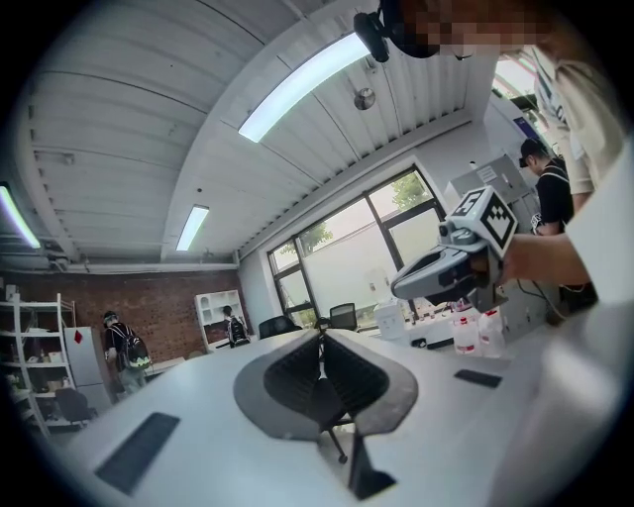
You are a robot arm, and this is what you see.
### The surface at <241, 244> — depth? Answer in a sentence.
The z-distance from the camera to the surface at <241, 244> is 135.7 in.

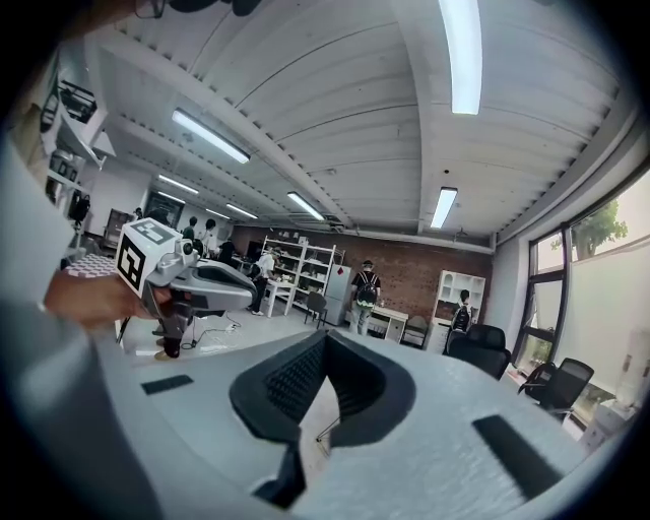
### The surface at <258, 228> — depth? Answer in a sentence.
The z-distance from the camera to the surface at <258, 228> is 228.8 in.

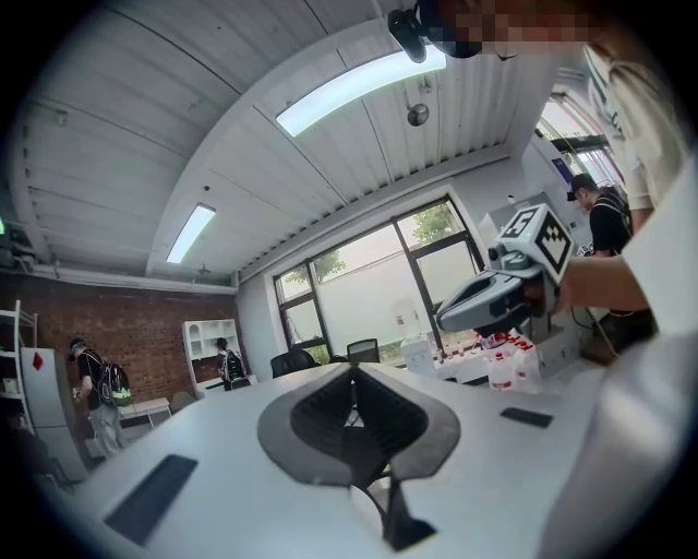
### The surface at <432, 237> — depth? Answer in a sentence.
The z-distance from the camera to the surface at <432, 237> is 92.9 in.

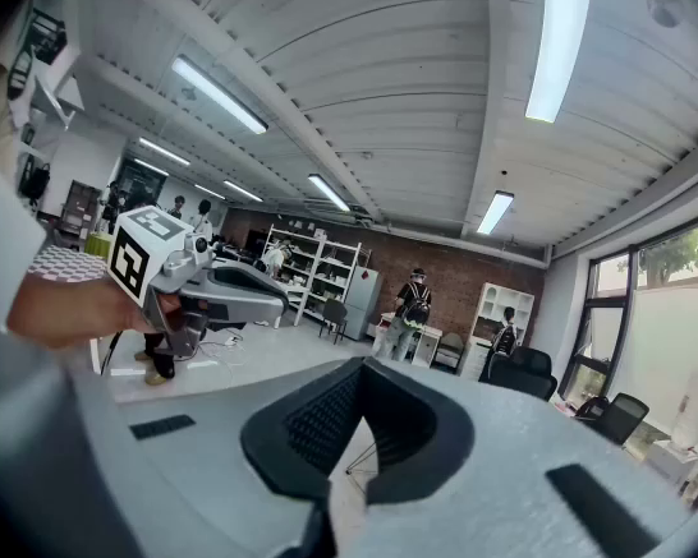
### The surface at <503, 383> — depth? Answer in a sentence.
The z-distance from the camera to the surface at <503, 383> is 43.8 in.

